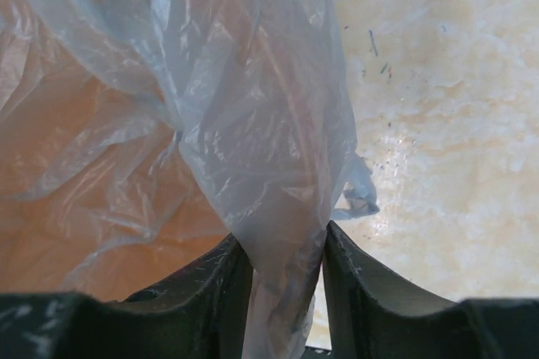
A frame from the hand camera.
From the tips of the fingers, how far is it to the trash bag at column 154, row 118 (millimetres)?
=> 163
